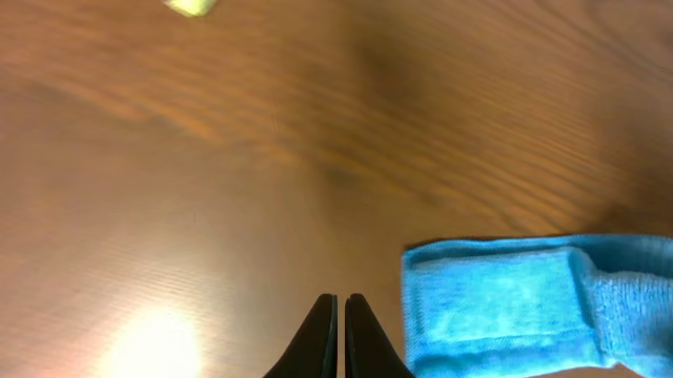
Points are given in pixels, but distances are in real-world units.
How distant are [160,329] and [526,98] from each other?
14.39 inches

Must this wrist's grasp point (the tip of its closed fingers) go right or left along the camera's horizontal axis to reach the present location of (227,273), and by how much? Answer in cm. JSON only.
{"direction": "left", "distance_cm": 8.3}

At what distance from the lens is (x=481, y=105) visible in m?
0.309

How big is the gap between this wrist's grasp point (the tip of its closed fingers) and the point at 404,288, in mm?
200

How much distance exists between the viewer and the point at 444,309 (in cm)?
28.3

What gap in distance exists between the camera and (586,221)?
1.068 ft

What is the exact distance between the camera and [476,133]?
30.6 cm

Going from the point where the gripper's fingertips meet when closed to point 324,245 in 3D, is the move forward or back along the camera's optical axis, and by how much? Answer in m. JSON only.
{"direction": "forward", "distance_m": 0.175}

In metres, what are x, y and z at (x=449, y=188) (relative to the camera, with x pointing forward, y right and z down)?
(0.297, 0.095, -0.001)

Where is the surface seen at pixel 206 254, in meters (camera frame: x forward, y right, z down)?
(0.252, -0.098, 0.048)

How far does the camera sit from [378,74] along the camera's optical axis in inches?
11.42

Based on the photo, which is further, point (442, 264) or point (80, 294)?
point (442, 264)

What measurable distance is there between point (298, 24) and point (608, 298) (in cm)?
34.9

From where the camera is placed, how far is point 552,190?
1.048 feet

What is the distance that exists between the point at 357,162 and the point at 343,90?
6.0 centimetres

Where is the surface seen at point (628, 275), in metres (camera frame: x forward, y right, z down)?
(0.290, 0.248, 0.074)

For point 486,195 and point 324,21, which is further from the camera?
point 486,195

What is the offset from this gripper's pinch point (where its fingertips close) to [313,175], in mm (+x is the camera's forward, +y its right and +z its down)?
(177, -20, -45)

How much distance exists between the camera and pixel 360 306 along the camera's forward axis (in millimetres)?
84

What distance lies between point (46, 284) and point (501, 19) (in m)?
0.428

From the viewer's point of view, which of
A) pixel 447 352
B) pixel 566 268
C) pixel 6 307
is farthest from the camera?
pixel 566 268

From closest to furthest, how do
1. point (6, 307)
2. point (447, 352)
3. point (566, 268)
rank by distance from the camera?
point (6, 307)
point (447, 352)
point (566, 268)

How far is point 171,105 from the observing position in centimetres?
25.4

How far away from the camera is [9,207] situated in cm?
22.8

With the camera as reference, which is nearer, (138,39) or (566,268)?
(138,39)

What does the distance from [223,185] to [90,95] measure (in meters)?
0.113

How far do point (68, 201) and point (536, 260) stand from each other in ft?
1.221
